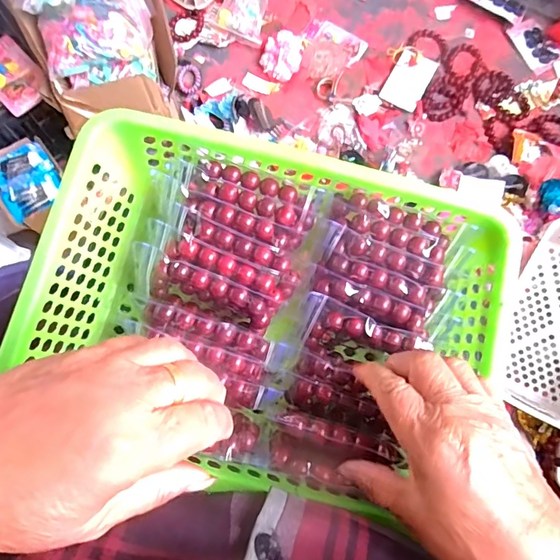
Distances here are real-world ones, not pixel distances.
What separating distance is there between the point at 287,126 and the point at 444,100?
34.4 centimetres

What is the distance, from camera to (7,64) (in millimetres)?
709

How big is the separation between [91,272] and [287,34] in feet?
2.551

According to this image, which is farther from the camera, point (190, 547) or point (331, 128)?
point (331, 128)

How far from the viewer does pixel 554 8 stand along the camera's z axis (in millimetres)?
1023

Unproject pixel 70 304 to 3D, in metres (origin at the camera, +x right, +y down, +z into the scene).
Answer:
(-0.154, 0.018, 0.331)

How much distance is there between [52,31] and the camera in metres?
0.610

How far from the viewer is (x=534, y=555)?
0.678 feet

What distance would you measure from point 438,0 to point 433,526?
3.786 feet

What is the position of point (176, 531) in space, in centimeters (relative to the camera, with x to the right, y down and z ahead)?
(-5.1, 12.4, 22.3)

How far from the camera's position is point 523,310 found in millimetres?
786

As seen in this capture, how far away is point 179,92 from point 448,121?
567 mm

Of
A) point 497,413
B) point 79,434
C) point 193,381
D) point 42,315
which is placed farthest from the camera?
point 42,315

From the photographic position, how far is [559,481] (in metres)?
0.729

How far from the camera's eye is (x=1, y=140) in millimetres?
738

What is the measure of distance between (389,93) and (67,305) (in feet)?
2.760

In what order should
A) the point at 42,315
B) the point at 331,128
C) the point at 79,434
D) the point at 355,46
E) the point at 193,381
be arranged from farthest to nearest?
1. the point at 355,46
2. the point at 331,128
3. the point at 42,315
4. the point at 193,381
5. the point at 79,434

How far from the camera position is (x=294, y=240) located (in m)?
0.351

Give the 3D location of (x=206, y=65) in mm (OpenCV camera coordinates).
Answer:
(-153, -447, 937)

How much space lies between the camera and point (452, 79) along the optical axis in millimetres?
971

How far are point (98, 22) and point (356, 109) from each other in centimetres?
52.0

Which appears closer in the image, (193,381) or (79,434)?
(79,434)

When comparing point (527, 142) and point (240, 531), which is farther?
point (527, 142)
